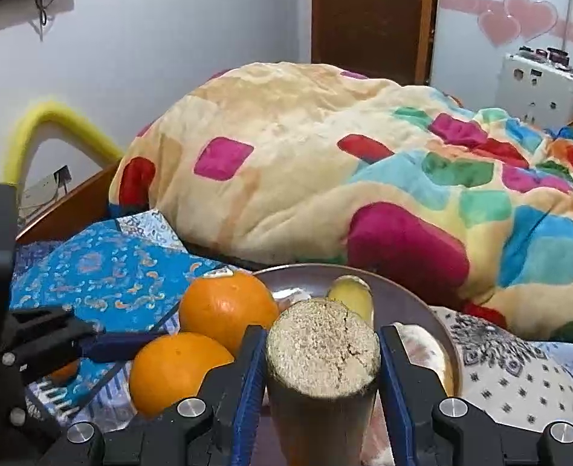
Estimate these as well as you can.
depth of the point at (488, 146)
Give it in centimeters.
74.7 centimeters
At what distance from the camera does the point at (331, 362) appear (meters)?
0.100 meters
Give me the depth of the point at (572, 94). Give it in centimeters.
112.1 centimeters
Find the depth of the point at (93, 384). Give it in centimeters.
23.9 centimeters
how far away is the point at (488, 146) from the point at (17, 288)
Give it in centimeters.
89.9 centimeters
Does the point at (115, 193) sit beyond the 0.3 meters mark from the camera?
yes
